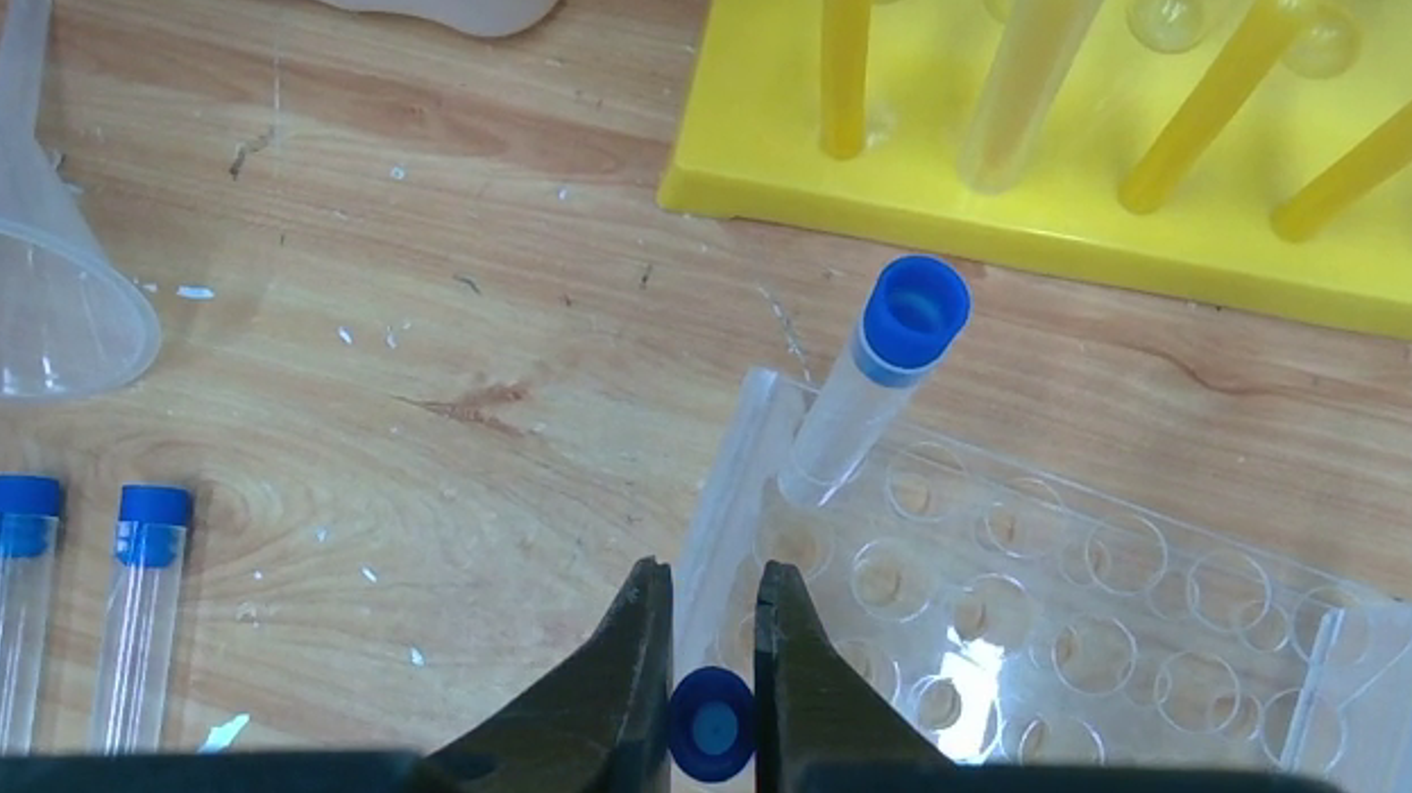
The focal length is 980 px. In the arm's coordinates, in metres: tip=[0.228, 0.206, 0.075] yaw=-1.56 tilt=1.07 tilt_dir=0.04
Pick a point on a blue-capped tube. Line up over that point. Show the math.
Blue-capped tube: pixel (712, 726)
Where the gripper would land: (754, 613)
Error right in the picture: about 0.001 m
Error up in the picture: about -0.018 m
Picture right, in the arm's axes = (cos(yaw), sin(yaw)) = (cos(-1.56), sin(-1.56)) = (0.011, -1.000)
Picture up, in the arm's axes = (-sin(yaw), cos(yaw)) = (1.000, 0.011)
Move = error right * picture right + error up * picture up = 0.001 * (0.011, -1.000) + (-0.018) * (1.000, 0.011) = (-0.018, -0.001) m
Goal = tip + move = (0.228, 0.206) + (-0.018, -0.001) = (0.210, 0.205) m
Length of the move = sqrt((-0.018)^2 + (-0.001)^2) = 0.018 m
Lined up to begin with (within 0.02 m)? 0.018 < 0.02, so yes
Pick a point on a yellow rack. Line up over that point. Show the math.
Yellow rack: pixel (1401, 223)
Where the gripper would land: (754, 613)
Error right in the picture: about 0.135 m
Error up in the picture: about 0.081 m
Picture right, in the arm's axes = (cos(yaw), sin(yaw)) = (cos(-1.56), sin(-1.56)) = (0.011, -1.000)
Picture up, in the arm's axes = (-sin(yaw), cos(yaw)) = (1.000, 0.011)
Move = error right * picture right + error up * picture up = 0.135 * (0.011, -1.000) + 0.081 * (1.000, 0.011) = (0.082, -0.134) m
Goal = tip + move = (0.228, 0.206) + (0.082, -0.134) = (0.310, 0.072) m
Length of the move = sqrt(0.082^2 + (-0.134)^2) = 0.157 m
Lined up to begin with (within 0.02 m)? 0.157 >= 0.02, so no
